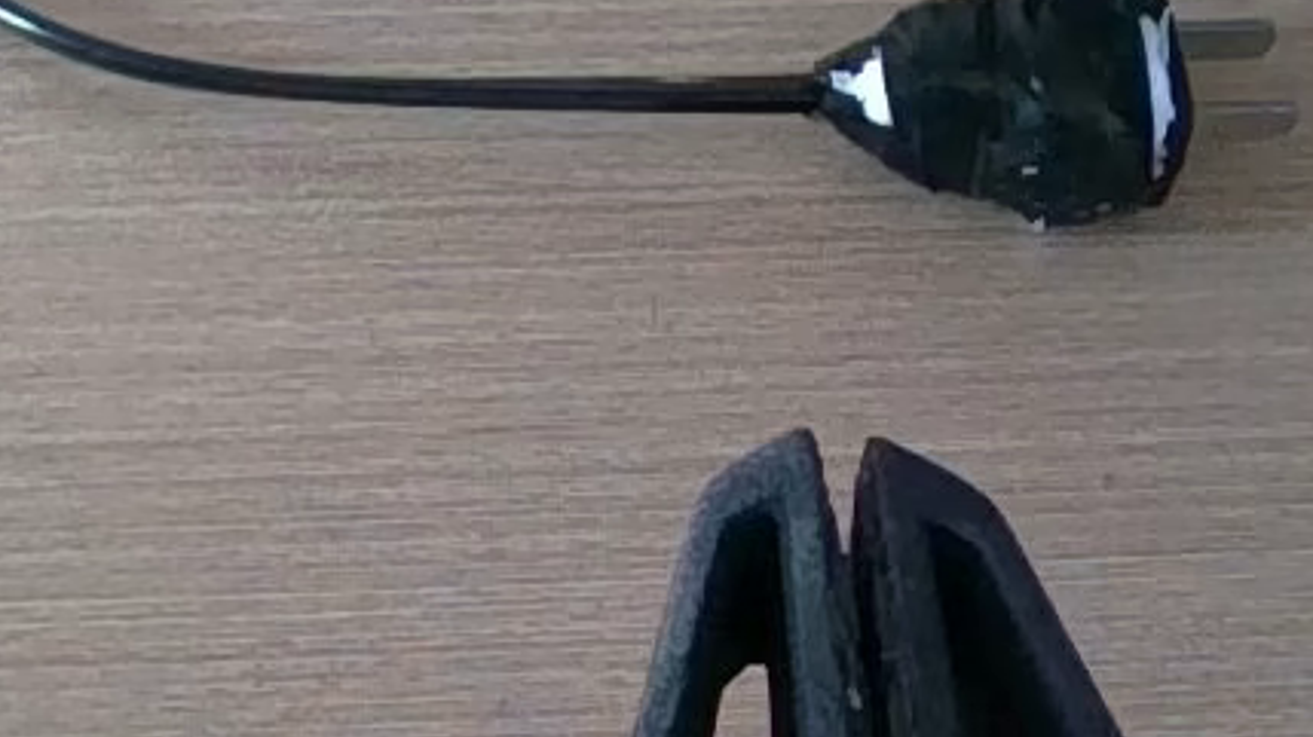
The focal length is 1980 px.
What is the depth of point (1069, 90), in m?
0.256
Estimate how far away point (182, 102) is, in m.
0.271
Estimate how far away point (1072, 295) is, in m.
0.268
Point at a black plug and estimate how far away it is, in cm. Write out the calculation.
Position in the image: (1014, 96)
Opposite edges: (915, 6), (1186, 156)
Span in the image = sqrt((1186 - 915)^2 + (156 - 6)^2) = 310 px
True span ≈ 4.1 cm
Depth = focal length * true span / span in the image = 1980 * 4.1 / 310 = 26.2 cm
